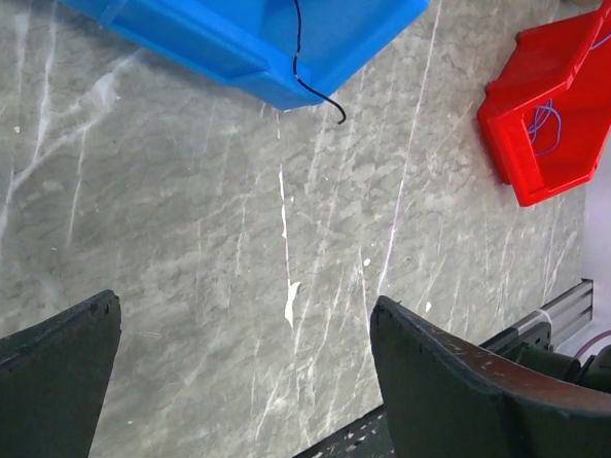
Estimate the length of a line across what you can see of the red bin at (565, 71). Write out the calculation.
True size: about 17.4 cm
Edge pixels: (533, 28), (590, 179)
Size in the image = sqrt((590 - 533)^2 + (179 - 28)^2) = 161 px
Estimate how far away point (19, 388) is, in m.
0.087
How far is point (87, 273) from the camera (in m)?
0.229
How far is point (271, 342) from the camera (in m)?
0.311
